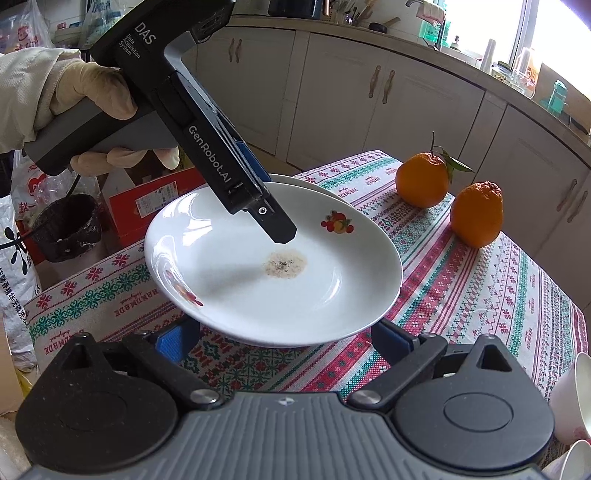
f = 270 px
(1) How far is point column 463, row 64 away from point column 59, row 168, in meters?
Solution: 1.029 m.
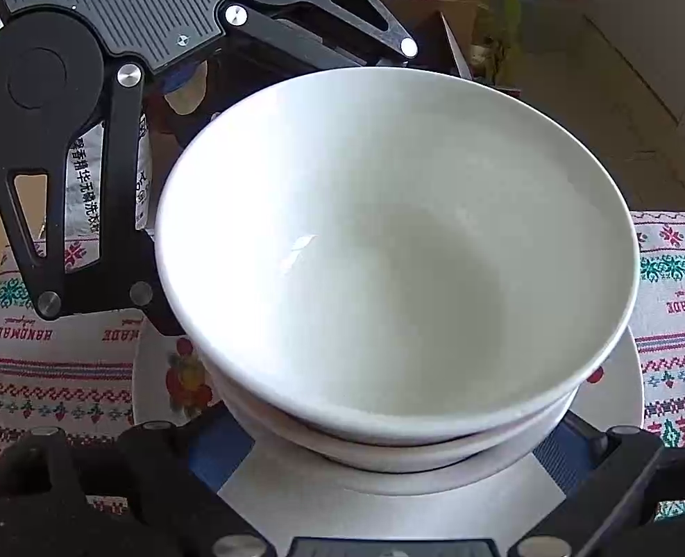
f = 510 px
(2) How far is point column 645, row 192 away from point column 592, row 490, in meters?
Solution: 1.232 m.
